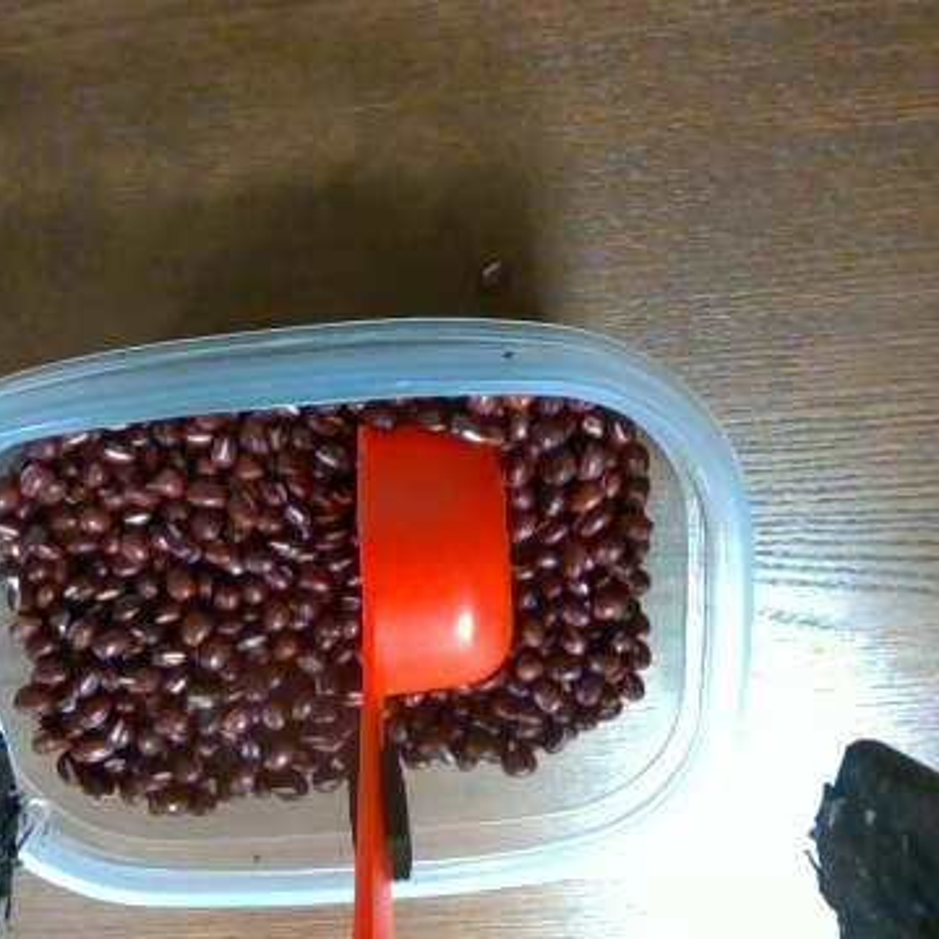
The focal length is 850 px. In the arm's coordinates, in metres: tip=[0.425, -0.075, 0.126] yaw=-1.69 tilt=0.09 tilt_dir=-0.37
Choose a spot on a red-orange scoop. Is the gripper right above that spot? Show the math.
Red-orange scoop: pixel (429, 473)
Going straight down, the gripper lands at: (424, 534)
Error right in the picture ≈ 0.001 m
Error up in the picture ≈ 0.009 m
Picture right, in the arm's axes = (cos(yaw), sin(yaw)) = (cos(-1.69), sin(-1.69)) = (-0.119, -0.993)
Picture up, in the arm's axes = (-sin(yaw), cos(yaw)) = (0.993, -0.119)
Move = error right * picture right + error up * picture up = 0.001 * (-0.119, -0.993) + 0.009 * (0.993, -0.119) = (0.009, -0.002) m
New position = tip + move = (0.425, -0.075) + (0.009, -0.002) = (0.434, -0.077) m
Length of the move = sqrt(0.009^2 + (-0.002)^2) = 0.009 m
Lined up (within 0.02 m)? 0.009 < 0.02, so yes
